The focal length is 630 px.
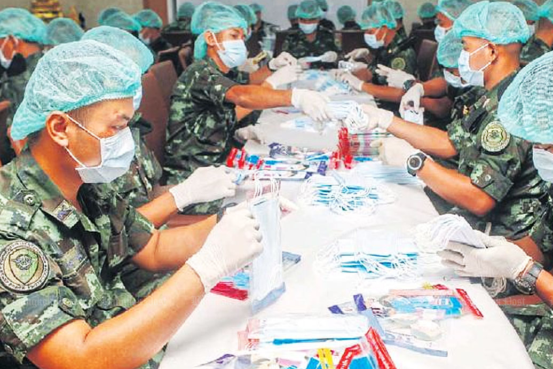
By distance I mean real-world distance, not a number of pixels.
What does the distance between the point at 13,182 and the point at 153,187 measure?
124 cm

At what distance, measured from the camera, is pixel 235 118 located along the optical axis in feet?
10.4

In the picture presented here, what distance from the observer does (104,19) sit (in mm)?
5758

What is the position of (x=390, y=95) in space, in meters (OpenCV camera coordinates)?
(0.74, -0.58, 4.05)

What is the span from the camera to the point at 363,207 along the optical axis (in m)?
1.84

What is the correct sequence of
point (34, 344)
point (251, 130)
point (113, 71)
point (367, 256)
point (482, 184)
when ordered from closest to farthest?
point (34, 344), point (113, 71), point (367, 256), point (482, 184), point (251, 130)

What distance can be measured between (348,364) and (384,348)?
0.07 m

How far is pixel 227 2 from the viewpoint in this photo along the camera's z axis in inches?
353

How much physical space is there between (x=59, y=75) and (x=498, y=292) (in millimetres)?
1101

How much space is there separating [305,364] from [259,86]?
1996 millimetres

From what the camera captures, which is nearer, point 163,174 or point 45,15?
point 163,174

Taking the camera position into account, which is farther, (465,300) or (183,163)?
(183,163)

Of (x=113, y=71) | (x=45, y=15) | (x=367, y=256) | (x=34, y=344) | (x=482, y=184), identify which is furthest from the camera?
(x=45, y=15)

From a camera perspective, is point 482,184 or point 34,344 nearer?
point 34,344

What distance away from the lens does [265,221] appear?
1.29 metres

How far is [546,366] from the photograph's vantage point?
4.42 ft

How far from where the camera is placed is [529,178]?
6.24 ft

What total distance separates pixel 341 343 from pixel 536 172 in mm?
1074

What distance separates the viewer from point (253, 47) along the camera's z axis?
6733 millimetres

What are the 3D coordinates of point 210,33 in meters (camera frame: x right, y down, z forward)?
(-0.31, -0.71, 3.00)

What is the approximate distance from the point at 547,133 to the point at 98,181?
945 millimetres

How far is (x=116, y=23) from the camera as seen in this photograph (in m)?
5.42

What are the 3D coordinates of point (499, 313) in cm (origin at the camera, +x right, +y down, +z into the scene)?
(45, 26, 126)
